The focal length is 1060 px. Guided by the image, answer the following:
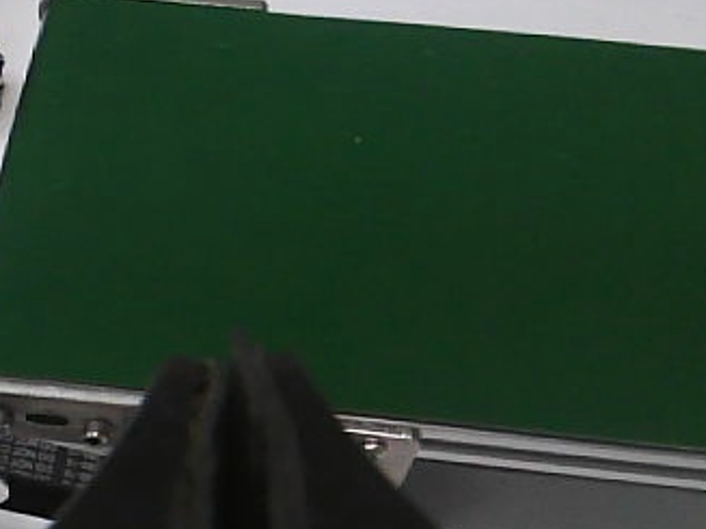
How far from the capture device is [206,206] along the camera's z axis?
31.9 centimetres

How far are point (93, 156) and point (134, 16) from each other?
6.3 centimetres

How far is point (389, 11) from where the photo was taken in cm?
47.3

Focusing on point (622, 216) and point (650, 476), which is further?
point (622, 216)

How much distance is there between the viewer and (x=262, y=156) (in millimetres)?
332

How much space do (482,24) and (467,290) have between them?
0.200 metres

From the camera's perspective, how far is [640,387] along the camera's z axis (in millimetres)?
304

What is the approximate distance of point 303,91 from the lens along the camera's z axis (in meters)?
0.349

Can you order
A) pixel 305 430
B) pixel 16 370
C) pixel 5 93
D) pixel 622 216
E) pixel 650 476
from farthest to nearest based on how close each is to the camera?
pixel 5 93
pixel 622 216
pixel 650 476
pixel 16 370
pixel 305 430

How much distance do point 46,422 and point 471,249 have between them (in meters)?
0.133

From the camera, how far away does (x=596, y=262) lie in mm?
326

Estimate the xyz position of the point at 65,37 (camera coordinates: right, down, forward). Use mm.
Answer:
(-97, -77, 348)

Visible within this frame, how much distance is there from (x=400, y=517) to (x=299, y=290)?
0.739 feet

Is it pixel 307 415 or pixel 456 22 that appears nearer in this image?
pixel 307 415

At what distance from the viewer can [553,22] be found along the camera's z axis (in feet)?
1.583

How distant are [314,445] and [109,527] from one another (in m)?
0.022

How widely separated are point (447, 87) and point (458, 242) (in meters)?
0.063

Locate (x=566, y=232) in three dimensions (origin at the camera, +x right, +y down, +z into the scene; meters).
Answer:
(0.064, -0.010, 0.331)

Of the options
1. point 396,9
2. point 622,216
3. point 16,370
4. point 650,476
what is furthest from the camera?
point 396,9

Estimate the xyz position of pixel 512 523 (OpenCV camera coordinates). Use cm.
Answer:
(4.9, 8.1, 35.2)

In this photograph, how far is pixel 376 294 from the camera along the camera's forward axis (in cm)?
30.9

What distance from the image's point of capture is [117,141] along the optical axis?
328 millimetres

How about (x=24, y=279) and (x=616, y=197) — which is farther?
(x=616, y=197)
